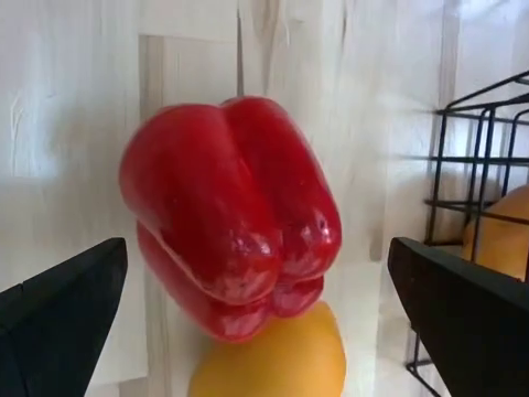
Query: Does the hand's line of travel pass the yellow fruit at a distance of 2.4 centimetres or less? Write 1 for yes and 0 for no.
Result: 0
Query: is the red bell pepper on the gripper's right side
Write 1 for yes and 0 for no.
Result: 0
Query: what's the forward distance to the yellow fruit from the fingertips along the gripper's axis
Report lengths in cm.
Result: 0.7 centimetres.
Query: Estimate the distance between the camera and the red bell pepper. Report lengths in cm.
Result: 9.3 centimetres.
